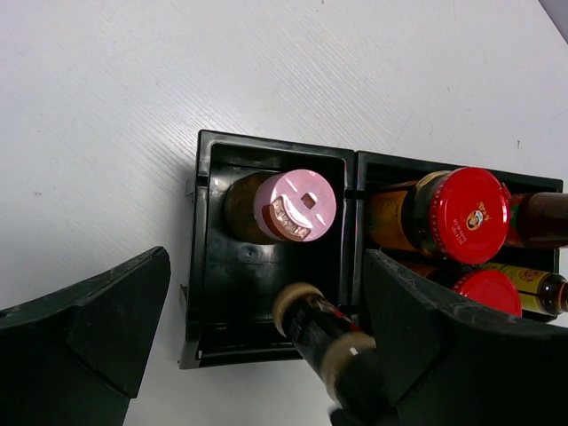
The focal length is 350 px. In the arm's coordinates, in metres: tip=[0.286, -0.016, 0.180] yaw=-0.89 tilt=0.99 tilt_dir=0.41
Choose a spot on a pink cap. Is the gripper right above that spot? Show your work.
Pink cap: pixel (295, 201)
Spot straight below the gripper: (200, 244)
Gap right in the picture ~ 0.042 m
Gap up in the picture ~ 0.029 m
Picture right, in the arm's axes = (cos(yaw), sin(yaw)) = (cos(-0.89), sin(-0.89)) = (0.629, -0.777)
Picture up, in the arm's axes = (-sin(yaw), cos(yaw)) = (0.777, 0.629)
Move = gap right * picture right + gap up * picture up = 0.042 * (0.629, -0.777) + 0.029 * (0.777, 0.629) = (0.049, -0.014) m
New position = tip + move = (0.286, -0.016) + (0.049, -0.014) = (0.335, -0.030) m
Distance to move = sqrt(0.049**2 + (-0.014)**2) = 0.051 m
Lined up (within 0.02 m)? 0.051 >= 0.02, so no
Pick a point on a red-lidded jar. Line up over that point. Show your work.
Red-lidded jar: pixel (450, 215)
Spot straight below the gripper: (200, 244)
Gap right in the picture ~ 0.137 m
Gap up in the picture ~ 0.022 m
Picture right, in the arm's axes = (cos(yaw), sin(yaw)) = (cos(-0.89), sin(-0.89)) = (0.629, -0.777)
Picture up, in the arm's axes = (-sin(yaw), cos(yaw)) = (0.777, 0.629)
Move = gap right * picture right + gap up * picture up = 0.137 * (0.629, -0.777) + 0.022 * (0.777, 0.629) = (0.103, -0.093) m
New position = tip + move = (0.286, -0.016) + (0.103, -0.093) = (0.389, -0.109) m
Distance to move = sqrt(0.103**2 + (-0.093)**2) = 0.139 m
Lined up before moving (within 0.02 m)? 0.139 >= 0.02, so no
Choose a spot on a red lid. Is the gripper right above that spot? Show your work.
Red lid: pixel (468, 206)
Spot straight below the gripper: (200, 244)
Gap right in the picture ~ 0.153 m
Gap up in the picture ~ 0.028 m
Picture right, in the arm's axes = (cos(yaw), sin(yaw)) = (cos(-0.89), sin(-0.89)) = (0.629, -0.777)
Picture up, in the arm's axes = (-sin(yaw), cos(yaw)) = (0.777, 0.629)
Move = gap right * picture right + gap up * picture up = 0.153 * (0.629, -0.777) + 0.028 * (0.777, 0.629) = (0.118, -0.101) m
New position = tip + move = (0.286, -0.016) + (0.118, -0.101) = (0.404, -0.117) m
Distance to move = sqrt(0.118**2 + (-0.101)**2) = 0.155 m
Lined up (within 0.02 m)? 0.155 >= 0.02, so no
